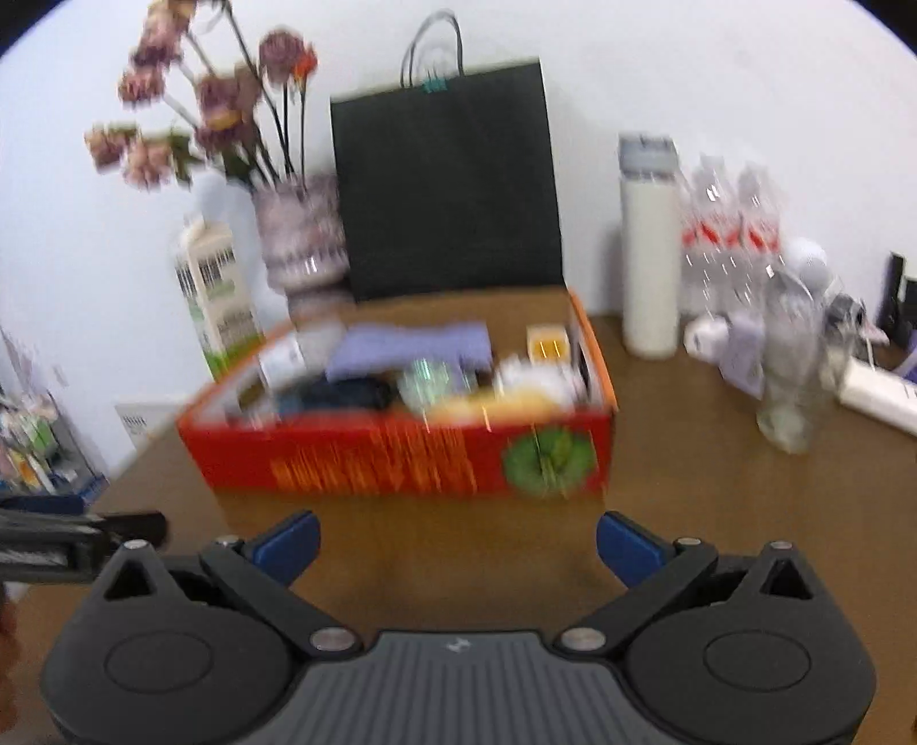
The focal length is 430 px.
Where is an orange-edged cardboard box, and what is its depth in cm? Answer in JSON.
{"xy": [390, 451], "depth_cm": 26.2}
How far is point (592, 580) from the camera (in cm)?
21.7
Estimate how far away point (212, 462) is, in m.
0.302
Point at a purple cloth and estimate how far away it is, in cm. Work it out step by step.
Position in the image: (371, 348)
Opposite edges: (333, 353), (489, 342)
Size in the image = √((489 - 333)² + (353 - 342)²) = 156 px
Physical size ≈ 14.2 cm
Distance = focal length × physical size / size in the image = 430 × 14.2 / 156 = 39.1 cm
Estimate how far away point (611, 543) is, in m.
0.120
